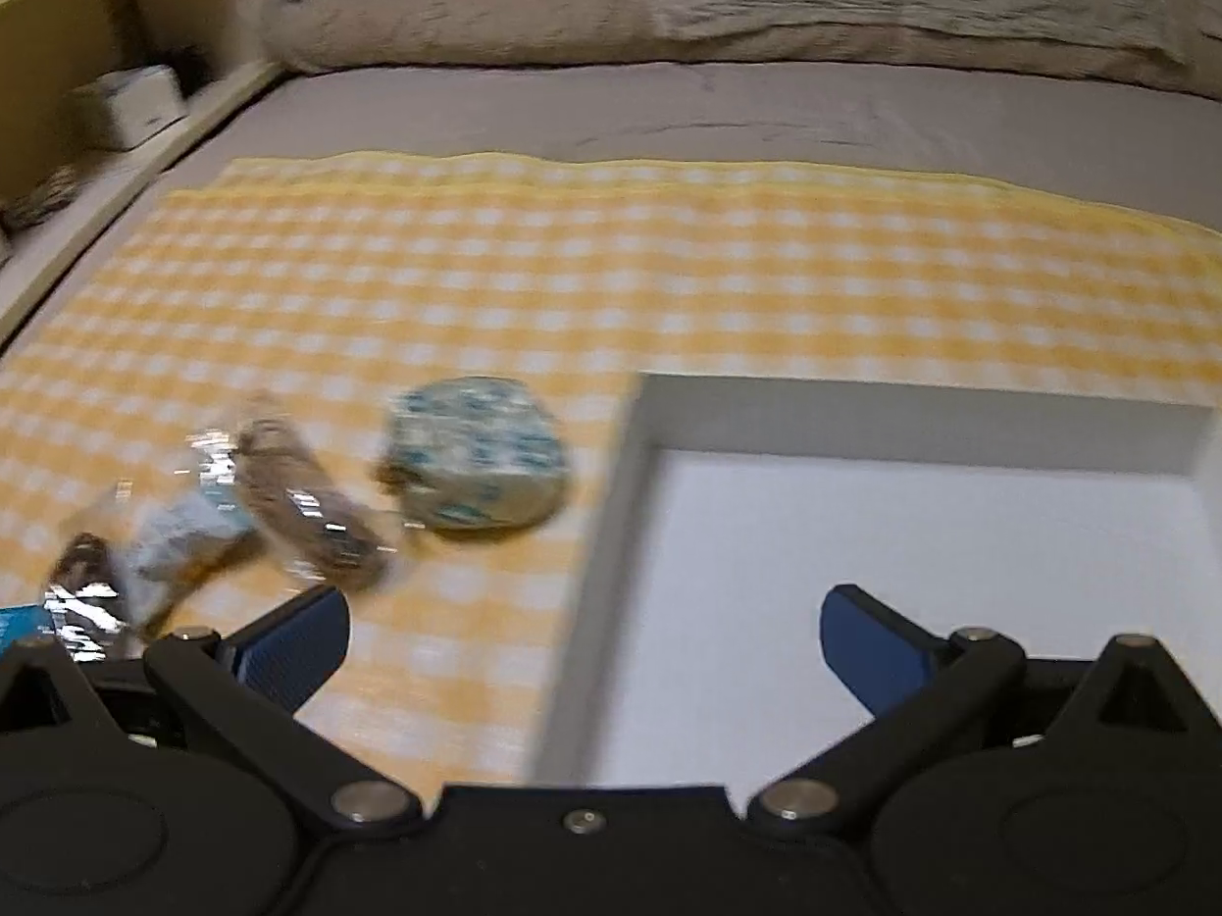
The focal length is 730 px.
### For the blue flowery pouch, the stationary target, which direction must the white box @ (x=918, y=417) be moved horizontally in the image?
left

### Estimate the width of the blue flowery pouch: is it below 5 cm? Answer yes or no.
no

